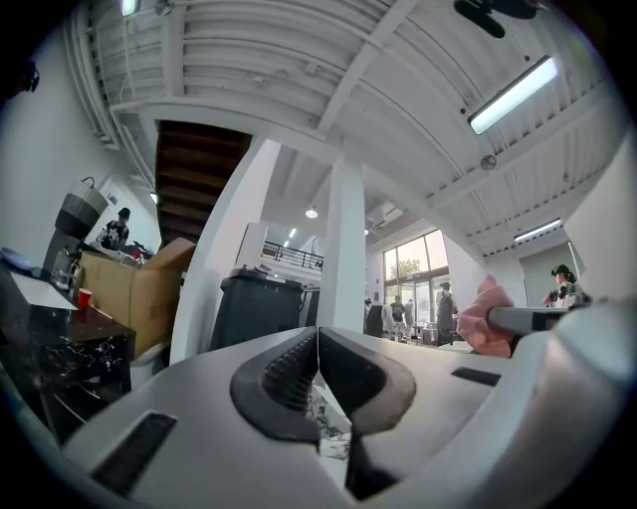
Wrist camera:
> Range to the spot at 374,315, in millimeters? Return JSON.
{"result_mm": 1636}
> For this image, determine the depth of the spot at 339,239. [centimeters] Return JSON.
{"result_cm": 95.2}
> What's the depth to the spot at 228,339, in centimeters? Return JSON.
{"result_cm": 73.7}
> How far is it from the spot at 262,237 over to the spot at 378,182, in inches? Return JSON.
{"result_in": 66.4}
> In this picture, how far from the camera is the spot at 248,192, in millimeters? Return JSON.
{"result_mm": 1420}
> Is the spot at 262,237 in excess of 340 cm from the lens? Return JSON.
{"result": false}
